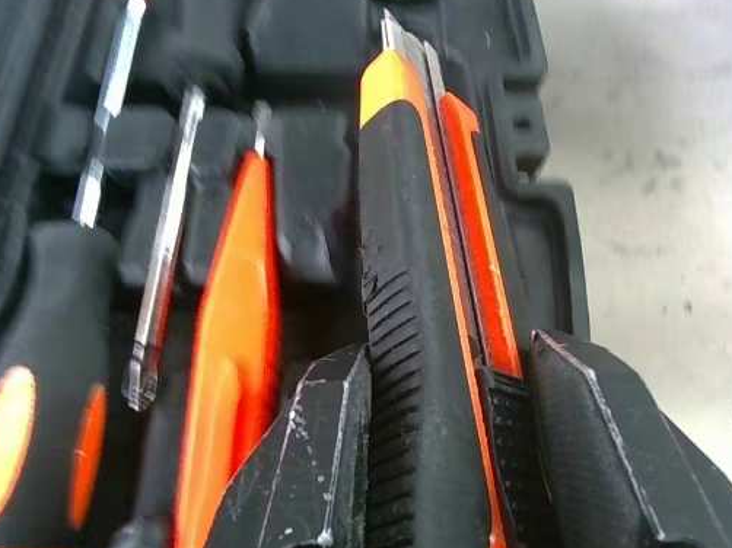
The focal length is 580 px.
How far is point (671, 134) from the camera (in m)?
0.185
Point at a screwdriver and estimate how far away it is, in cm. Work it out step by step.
Pixel: (236, 344)
Endpoints: (195, 346), (279, 355)
Span in pixels = sqrt((279 - 195)**2 + (355 - 346)**2) = 84 px
Physical span ~ 1.7 cm
Distance from the camera = focal length * physical span / span in pixels = 580 * 1.7 / 84 = 11.7 cm
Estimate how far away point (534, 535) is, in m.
0.079
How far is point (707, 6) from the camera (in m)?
0.211
